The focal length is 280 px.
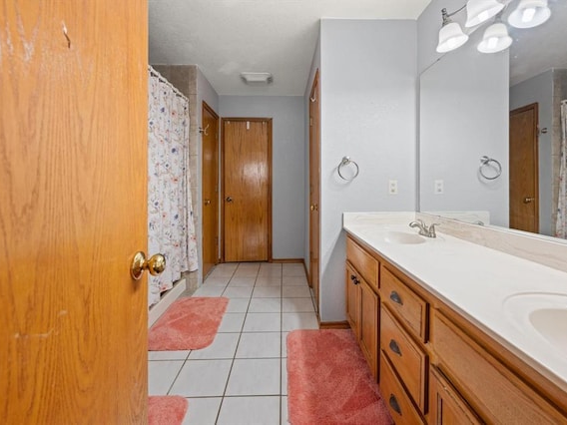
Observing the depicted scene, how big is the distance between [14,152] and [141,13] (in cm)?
55

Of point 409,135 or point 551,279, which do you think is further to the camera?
point 409,135

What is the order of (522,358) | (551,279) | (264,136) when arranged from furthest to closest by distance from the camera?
(264,136), (551,279), (522,358)

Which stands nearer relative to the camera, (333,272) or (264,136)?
(333,272)

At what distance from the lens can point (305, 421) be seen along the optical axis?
1.31 meters

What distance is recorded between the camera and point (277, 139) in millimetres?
4062

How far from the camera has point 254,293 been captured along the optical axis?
2921 mm

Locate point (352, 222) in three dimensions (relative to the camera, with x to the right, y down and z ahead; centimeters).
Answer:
(54, 8, 216)

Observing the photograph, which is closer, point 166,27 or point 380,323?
point 380,323

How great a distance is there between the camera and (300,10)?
6.68 feet

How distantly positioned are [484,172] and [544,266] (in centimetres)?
63

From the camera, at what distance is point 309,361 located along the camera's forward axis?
175 centimetres

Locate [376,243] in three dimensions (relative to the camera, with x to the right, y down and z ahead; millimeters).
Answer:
(503, 169, 1483)

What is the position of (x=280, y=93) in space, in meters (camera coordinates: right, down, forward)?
(-0.04, -1.66, 3.90)

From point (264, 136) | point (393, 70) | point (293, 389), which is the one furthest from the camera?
point (264, 136)

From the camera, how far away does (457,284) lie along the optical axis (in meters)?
0.85

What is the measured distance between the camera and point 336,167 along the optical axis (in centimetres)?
214

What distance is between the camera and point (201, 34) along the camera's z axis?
2427 millimetres

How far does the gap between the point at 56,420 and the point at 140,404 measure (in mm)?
333

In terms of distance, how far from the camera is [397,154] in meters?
2.14

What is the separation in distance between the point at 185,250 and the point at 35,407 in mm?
2602

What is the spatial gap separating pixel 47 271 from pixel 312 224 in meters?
2.45

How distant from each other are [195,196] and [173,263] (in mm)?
788
